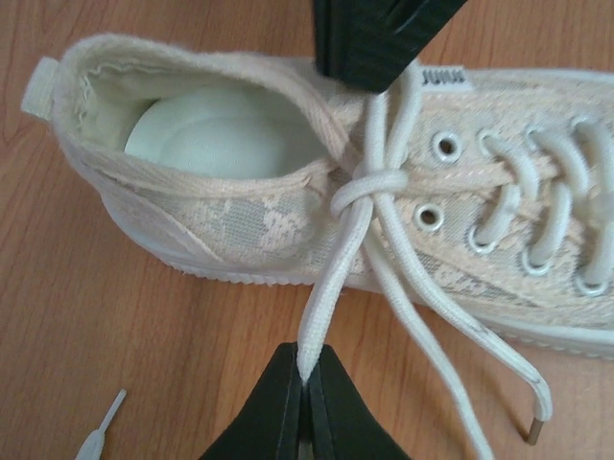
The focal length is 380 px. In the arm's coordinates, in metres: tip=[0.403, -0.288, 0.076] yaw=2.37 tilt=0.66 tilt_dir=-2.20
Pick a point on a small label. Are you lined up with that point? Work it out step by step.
Small label: at (446, 79)
Where the gripper would land if lowered straight down: (306, 367)
Offset right in the image: about 0.042 m
Offset up in the image: about 0.080 m
Image right, in the arm's axes = (cos(yaw), sin(yaw)) = (cos(2.37), sin(2.37)) = (-0.717, 0.697)
Image up, in the arm's axes = (-sin(yaw), cos(yaw)) = (-0.697, -0.717)
Move = offset right * image right + offset up * image up = 0.042 * (-0.717, 0.697) + 0.080 * (-0.697, -0.717) = (-0.086, -0.028) m
New position = tip + move = (0.403, -0.288) + (-0.086, -0.028) = (0.317, -0.316) m
Distance to move = sqrt((-0.086)^2 + (-0.028)^2) = 0.090 m
Lined up (within 0.02 m)? 0.090 >= 0.02, so no
